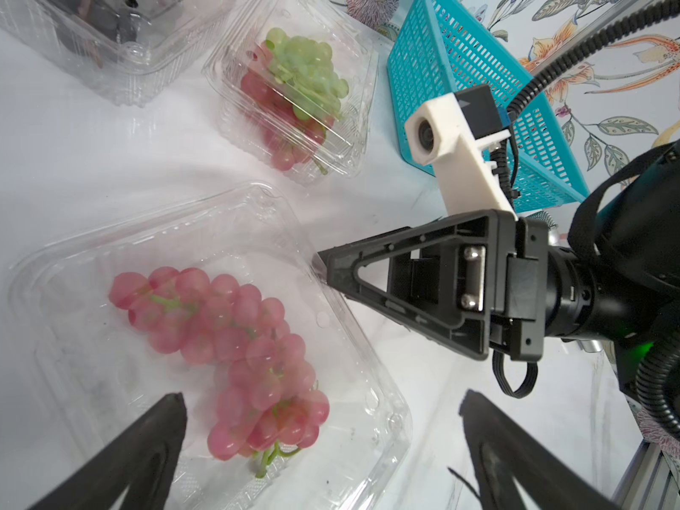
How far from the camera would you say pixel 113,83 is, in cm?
17.9
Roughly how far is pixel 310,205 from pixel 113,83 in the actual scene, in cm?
16.3
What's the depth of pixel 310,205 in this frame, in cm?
26.8
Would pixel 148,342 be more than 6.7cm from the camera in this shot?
Yep.
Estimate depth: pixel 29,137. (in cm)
15.9
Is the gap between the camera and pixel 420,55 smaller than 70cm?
Yep.
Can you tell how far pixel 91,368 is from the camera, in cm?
14.5
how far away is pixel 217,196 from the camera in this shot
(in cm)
21.7
